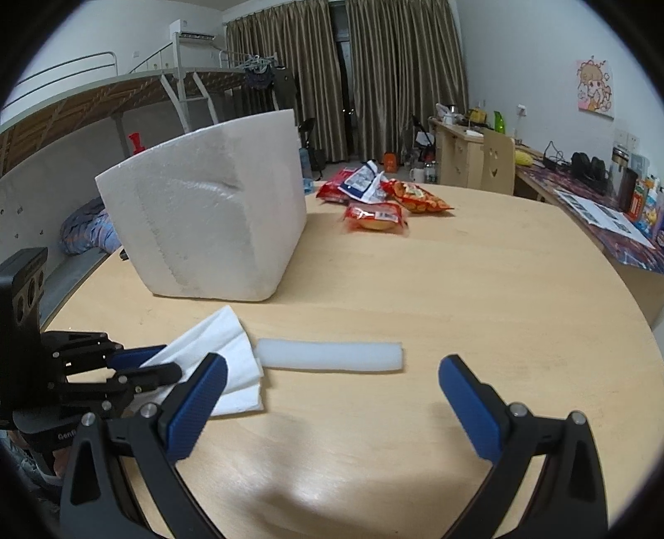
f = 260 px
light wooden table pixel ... (x=477, y=331)
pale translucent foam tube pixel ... (x=330, y=355)
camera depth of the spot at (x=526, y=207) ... 36 centimetres.
